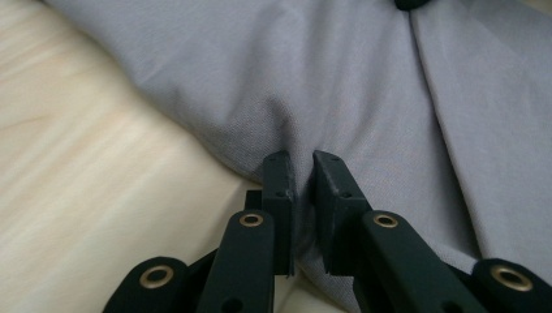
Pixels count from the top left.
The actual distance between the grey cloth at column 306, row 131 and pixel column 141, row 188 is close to 2.7 inches.
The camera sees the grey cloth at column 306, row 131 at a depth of 4.5 inches.
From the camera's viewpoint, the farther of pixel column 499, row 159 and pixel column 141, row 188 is pixel column 499, row 159.
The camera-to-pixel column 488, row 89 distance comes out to 6.5 inches.
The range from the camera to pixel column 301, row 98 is 4.8 inches.
